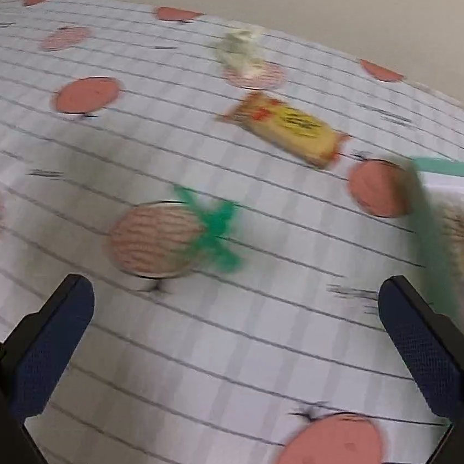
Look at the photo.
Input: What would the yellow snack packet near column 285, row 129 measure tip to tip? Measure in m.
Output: about 0.098 m
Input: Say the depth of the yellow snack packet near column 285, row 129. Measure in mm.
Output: about 268 mm
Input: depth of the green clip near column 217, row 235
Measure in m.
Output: about 0.225 m
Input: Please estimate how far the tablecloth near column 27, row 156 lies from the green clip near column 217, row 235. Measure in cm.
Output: about 17.8 cm
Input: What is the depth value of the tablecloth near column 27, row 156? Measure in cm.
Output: about 25.1 cm
